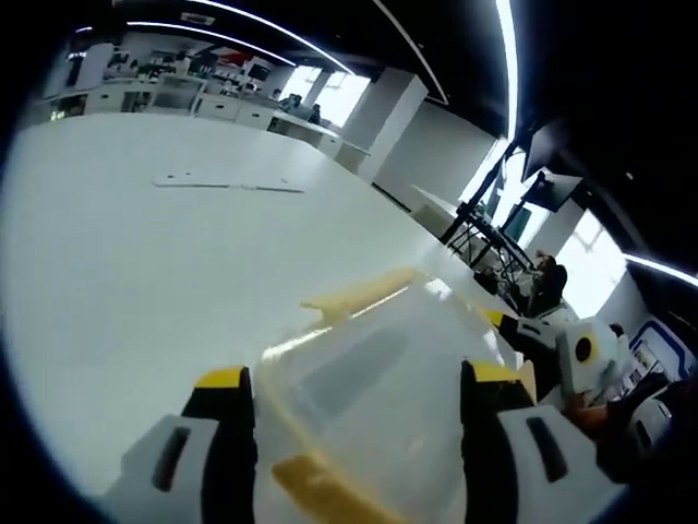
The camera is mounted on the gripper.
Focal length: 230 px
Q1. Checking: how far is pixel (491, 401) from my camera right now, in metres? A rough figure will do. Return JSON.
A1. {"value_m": 0.06}

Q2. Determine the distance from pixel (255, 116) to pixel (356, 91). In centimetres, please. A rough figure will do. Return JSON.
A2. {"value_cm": 362}

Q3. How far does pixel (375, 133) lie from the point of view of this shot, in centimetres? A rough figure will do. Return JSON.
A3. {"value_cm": 366}

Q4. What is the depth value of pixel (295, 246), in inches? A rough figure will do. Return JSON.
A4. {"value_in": 11}

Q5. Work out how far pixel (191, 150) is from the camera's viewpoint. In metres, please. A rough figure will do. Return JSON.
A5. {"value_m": 0.35}

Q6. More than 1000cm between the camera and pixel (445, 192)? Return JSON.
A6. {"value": false}

